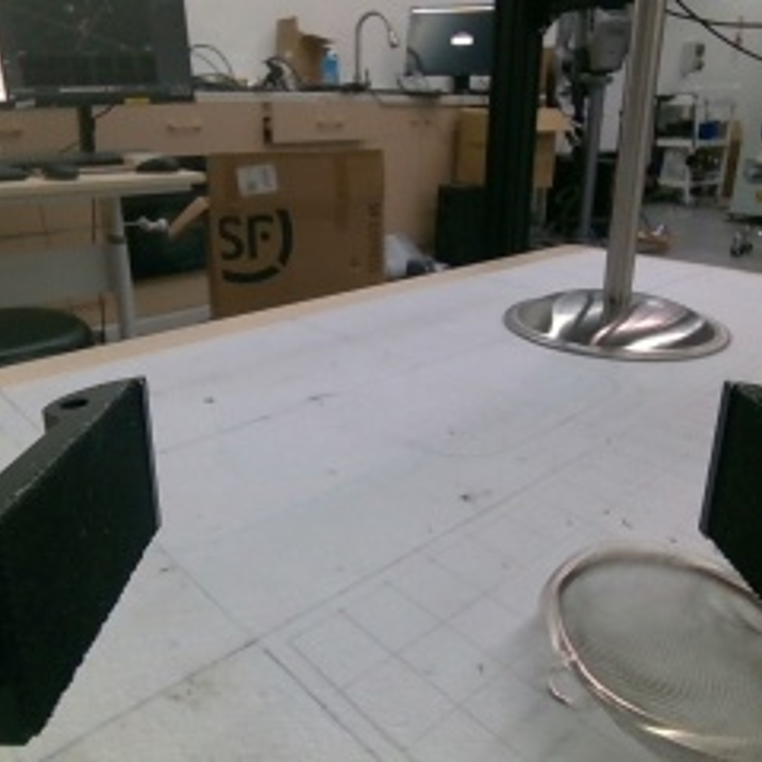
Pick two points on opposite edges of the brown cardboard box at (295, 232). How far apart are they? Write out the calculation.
Real size ≈ 49.6 cm
Endpoints: (212, 235), (383, 230)
Apparent size = √((383 - 212)² + (235 - 230)²) = 171 px
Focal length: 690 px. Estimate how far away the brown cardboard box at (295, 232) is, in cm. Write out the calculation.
Depth = focal length · real size / apparent size = 690 · 49.6 / 171 = 200.1 cm
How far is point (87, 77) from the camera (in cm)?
168.0
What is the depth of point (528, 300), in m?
0.545
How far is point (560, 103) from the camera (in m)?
3.343
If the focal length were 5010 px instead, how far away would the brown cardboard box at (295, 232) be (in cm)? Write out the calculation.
Depth = focal length · real size / apparent size = 5010 · 49.6 / 171 = 1453.2 cm
